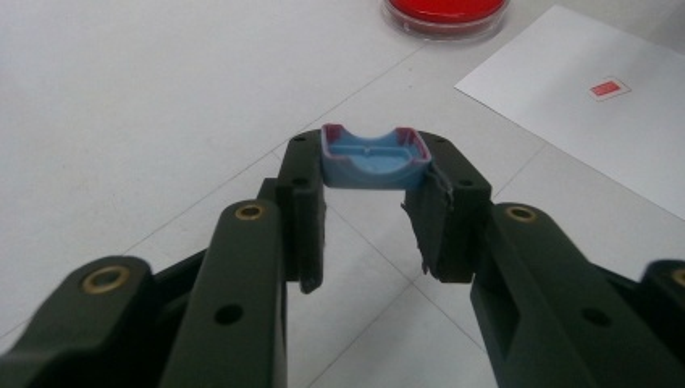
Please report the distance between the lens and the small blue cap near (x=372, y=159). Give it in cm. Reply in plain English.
The small blue cap near (x=372, y=159) sits 8.0 cm from the camera.
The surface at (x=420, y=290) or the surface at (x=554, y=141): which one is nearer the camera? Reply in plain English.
Out of the surface at (x=420, y=290) and the surface at (x=554, y=141), closest to the camera is the surface at (x=420, y=290).
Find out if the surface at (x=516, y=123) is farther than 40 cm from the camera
No
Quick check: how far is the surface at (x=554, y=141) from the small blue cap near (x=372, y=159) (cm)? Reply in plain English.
Going straight from the surface at (x=554, y=141) to the small blue cap near (x=372, y=159) covers 13.3 cm.
